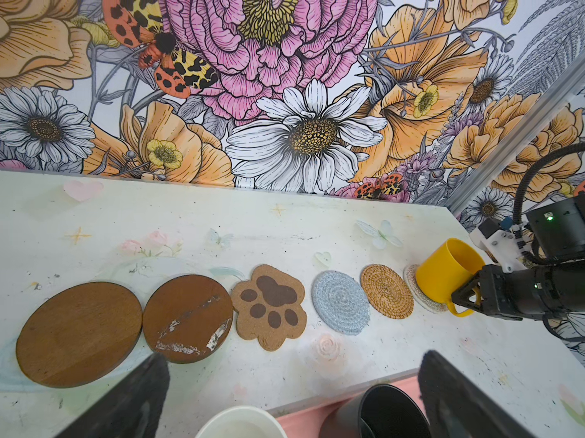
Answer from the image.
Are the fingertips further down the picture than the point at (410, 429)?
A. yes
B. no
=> B
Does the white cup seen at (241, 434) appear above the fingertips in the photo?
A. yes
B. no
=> B
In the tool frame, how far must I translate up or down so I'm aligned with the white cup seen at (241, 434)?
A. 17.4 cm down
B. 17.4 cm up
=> A
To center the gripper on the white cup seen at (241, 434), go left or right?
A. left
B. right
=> A
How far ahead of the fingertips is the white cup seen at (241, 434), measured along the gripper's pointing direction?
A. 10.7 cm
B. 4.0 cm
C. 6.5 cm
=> C
